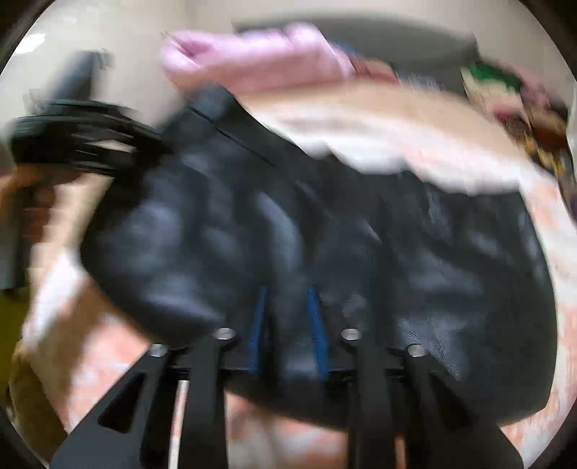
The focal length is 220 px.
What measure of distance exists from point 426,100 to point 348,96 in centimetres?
43.4

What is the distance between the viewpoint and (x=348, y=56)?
2.878 feet

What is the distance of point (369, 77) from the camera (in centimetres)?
104.1

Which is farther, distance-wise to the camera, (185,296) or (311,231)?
(311,231)

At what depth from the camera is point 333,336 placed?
0.08 metres

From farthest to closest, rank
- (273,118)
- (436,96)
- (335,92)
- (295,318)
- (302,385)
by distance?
(436,96)
(335,92)
(273,118)
(295,318)
(302,385)

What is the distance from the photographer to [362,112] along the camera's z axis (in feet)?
1.72

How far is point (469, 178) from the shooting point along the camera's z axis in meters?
0.27

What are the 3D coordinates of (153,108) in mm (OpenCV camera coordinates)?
(-1239, -1184, 1525)

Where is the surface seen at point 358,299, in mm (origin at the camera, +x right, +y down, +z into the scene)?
(44, 39, 128)

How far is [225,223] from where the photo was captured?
0.575 ft

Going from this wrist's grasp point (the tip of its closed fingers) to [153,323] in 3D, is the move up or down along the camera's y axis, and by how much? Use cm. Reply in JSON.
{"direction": "down", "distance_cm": 2.5}

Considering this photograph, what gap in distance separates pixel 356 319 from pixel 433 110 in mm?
896

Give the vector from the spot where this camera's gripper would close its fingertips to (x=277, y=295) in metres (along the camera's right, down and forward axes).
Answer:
(-0.007, 0.001, 0.006)

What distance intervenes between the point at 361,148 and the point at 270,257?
0.902 ft

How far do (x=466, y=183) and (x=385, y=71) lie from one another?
1.35m

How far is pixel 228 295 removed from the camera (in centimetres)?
13.6

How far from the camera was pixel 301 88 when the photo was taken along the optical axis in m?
0.76

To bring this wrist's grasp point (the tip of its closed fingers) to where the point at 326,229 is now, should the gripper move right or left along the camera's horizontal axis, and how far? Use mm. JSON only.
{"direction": "right", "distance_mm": 30}

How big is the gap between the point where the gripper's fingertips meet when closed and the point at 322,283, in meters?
0.03

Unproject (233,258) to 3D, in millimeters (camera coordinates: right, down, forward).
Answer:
(-39, 16, 157)

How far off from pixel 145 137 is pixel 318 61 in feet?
2.83

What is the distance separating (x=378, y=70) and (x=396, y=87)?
277 mm

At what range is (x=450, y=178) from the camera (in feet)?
0.89

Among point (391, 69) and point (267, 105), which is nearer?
point (267, 105)

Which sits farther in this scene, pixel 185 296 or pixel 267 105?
pixel 267 105

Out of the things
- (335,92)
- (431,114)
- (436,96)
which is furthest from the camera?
(436,96)
